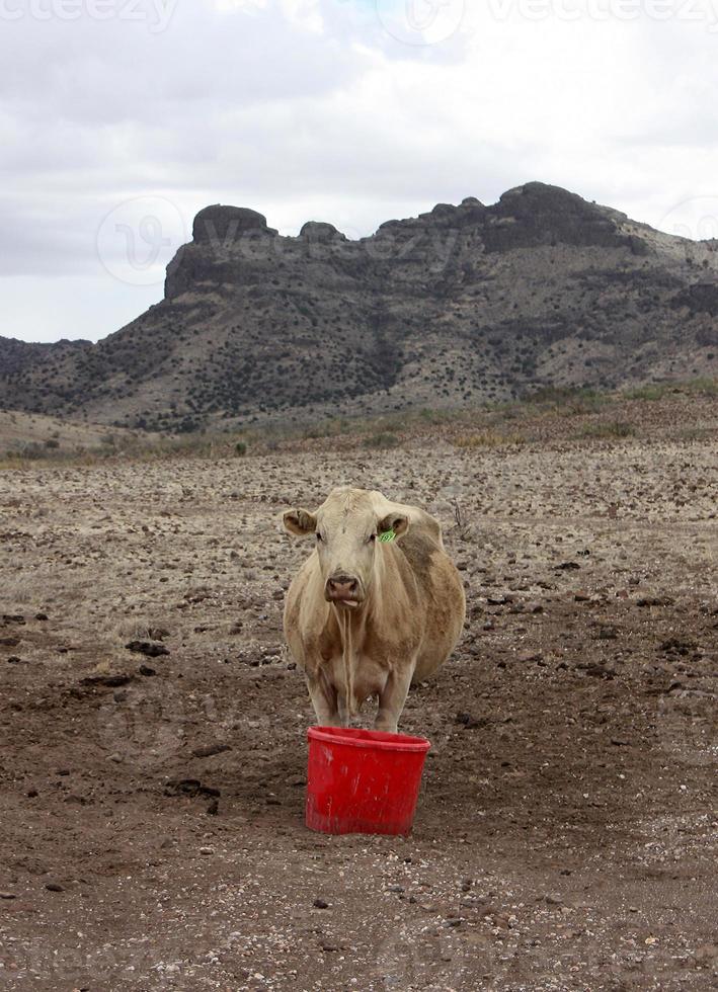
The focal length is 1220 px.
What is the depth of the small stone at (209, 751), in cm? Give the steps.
Edge pixels: (191, 754), (230, 746)
Real span ≈ 28.5 cm
Span in pixels = sqrt((230 - 191)^2 + (754 - 746)^2) = 40 px
Depth = focal length * real span / span in pixels = 1220 * 28.5 / 40 = 869.2 cm
